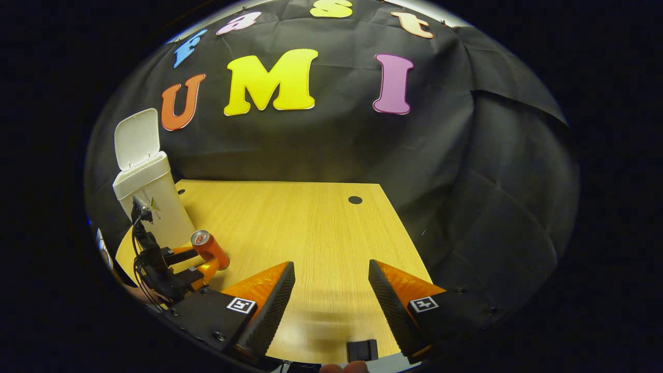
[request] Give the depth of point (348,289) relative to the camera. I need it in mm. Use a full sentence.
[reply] Along the camera's viewing axis, point (348,289) is 319 millimetres out.
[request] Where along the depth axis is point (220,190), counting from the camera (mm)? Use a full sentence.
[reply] Point (220,190) has a depth from the camera of 649 millimetres.
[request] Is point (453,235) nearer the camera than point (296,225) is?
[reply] no
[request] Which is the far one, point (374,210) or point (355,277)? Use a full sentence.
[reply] Ranking point (374,210) and point (355,277) by depth, the farther comes out as point (374,210).
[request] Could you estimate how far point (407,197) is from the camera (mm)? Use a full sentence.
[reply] Point (407,197) sits 786 millimetres from the camera.
